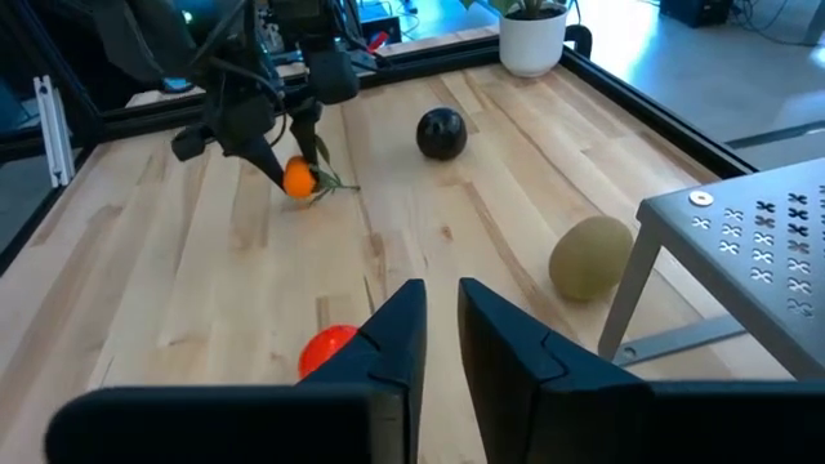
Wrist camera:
Question: would 64cm of forward travel leave the gripper short of the dark plum
a. Yes
b. No
Answer: b

